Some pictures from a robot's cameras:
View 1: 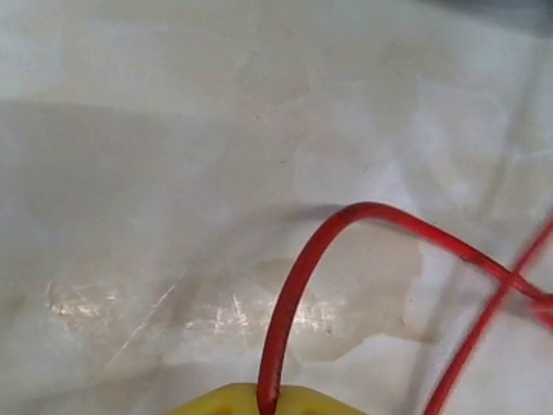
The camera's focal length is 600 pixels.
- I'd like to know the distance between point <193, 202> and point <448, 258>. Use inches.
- 2.4 inches
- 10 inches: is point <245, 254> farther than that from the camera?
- no
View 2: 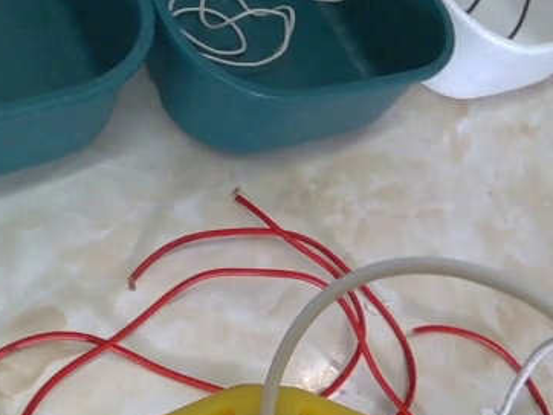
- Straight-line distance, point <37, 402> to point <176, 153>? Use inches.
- 5.2 inches
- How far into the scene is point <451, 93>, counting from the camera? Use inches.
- 15.2 inches
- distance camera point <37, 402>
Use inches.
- 8.8 inches
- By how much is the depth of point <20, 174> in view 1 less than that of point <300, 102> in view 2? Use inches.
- 6.5 inches
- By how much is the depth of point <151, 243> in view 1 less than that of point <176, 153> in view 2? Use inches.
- 7.8 inches
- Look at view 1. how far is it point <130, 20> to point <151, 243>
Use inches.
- 1.6 inches
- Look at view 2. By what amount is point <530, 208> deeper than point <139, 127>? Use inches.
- 2.8 inches
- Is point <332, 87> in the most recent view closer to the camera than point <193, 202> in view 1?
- no
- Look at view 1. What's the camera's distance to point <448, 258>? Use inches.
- 5.3 inches
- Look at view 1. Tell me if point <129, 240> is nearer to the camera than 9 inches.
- yes
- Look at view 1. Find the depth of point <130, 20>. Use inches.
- 4.2 inches
